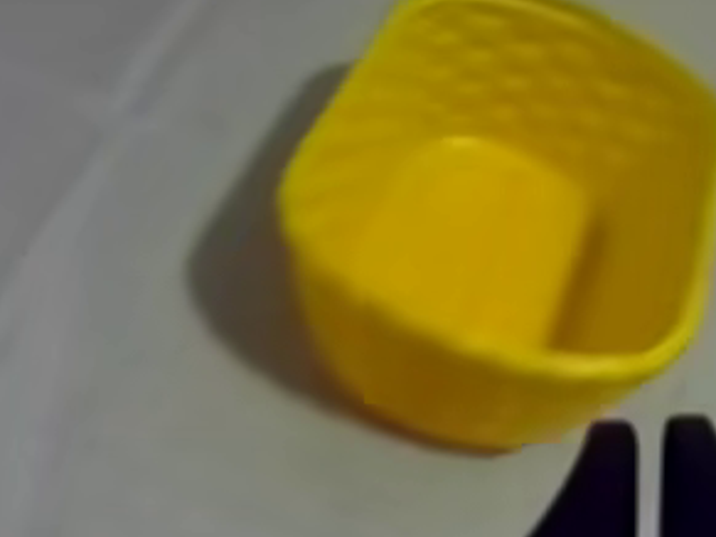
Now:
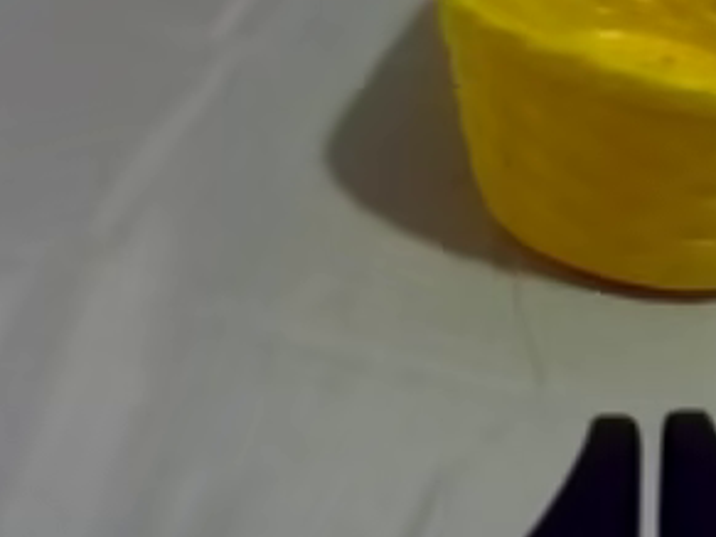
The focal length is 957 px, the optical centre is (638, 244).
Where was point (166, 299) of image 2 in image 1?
[47, 414]
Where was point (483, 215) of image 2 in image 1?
[317, 347]
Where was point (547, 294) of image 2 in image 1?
[360, 436]
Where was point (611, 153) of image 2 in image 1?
[412, 371]
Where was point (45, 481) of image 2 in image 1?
out of view
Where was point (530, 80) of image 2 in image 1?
[347, 309]
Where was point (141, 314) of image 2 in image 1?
[27, 429]
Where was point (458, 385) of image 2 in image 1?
[278, 521]
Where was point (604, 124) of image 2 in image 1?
[406, 354]
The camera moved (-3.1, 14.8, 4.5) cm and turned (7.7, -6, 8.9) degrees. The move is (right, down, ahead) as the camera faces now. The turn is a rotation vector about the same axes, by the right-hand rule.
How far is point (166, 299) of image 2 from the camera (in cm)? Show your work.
In image 1: (47, 414)
Lens distortion: too large to triangulate
Estimated depth ≈ 34.3 cm
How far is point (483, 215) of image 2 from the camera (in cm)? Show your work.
In image 1: (317, 347)
Lens distortion: too large to triangulate
Estimated depth ≈ 42.1 cm
